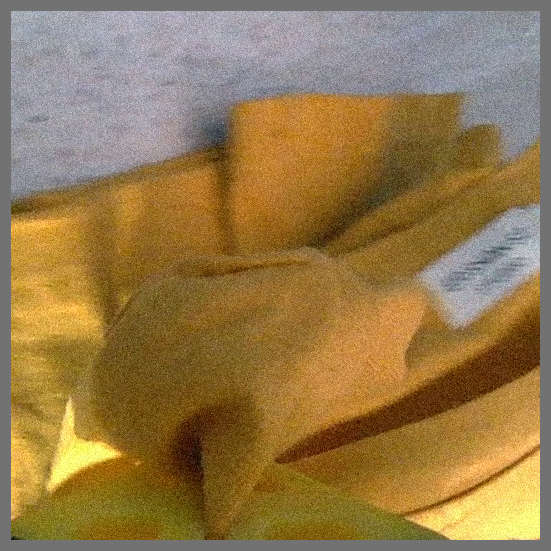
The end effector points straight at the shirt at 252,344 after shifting 6 millimetres to the right and 25 millimetres up.
